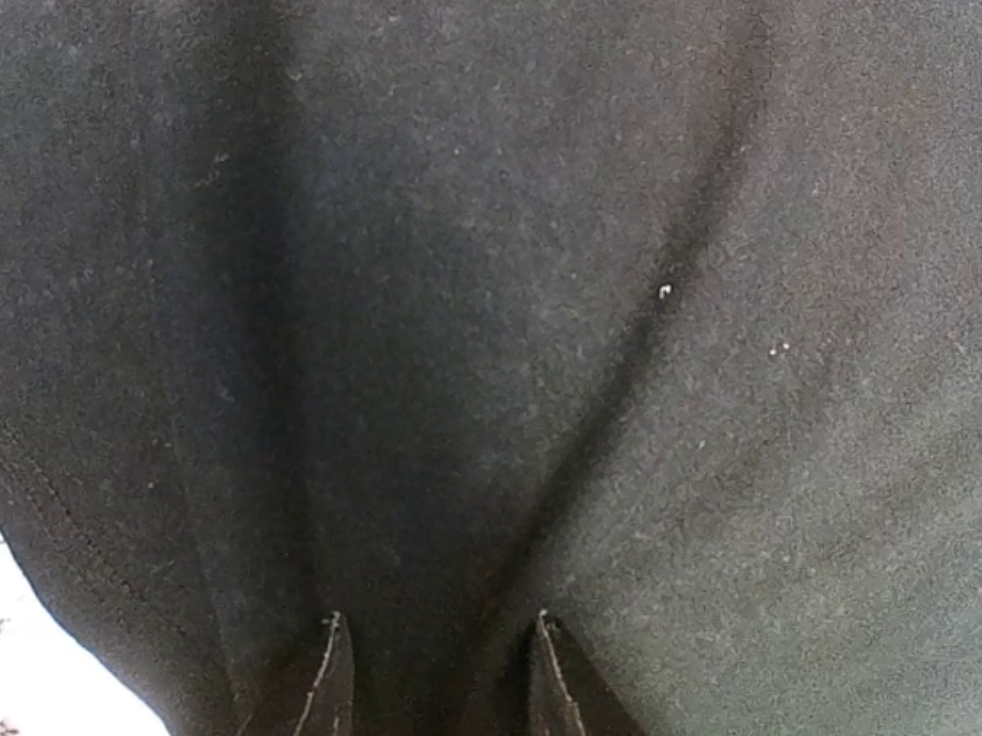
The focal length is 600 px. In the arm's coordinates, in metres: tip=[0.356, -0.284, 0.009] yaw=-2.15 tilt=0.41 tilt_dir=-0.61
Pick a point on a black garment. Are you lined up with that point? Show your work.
Black garment: at (431, 270)
Spot straight below the gripper: (438, 642)
Error right in the picture: about 0.000 m
Error up in the picture: about 0.064 m
Picture right, in the arm's axes = (cos(yaw), sin(yaw)) = (cos(-2.15), sin(-2.15)) = (-0.547, -0.837)
Picture up, in the arm's axes = (-sin(yaw), cos(yaw)) = (0.837, -0.547)
Move = error right * picture right + error up * picture up = 0.000 * (-0.547, -0.837) + 0.064 * (0.837, -0.547) = (0.054, -0.035) m
Target = tip + move = (0.356, -0.284) + (0.054, -0.035) = (0.410, -0.319) m
Length of the move = sqrt(0.054^2 + (-0.035)^2) = 0.064 m
Lined up (within 0.02 m)? 0.064 >= 0.02, so no
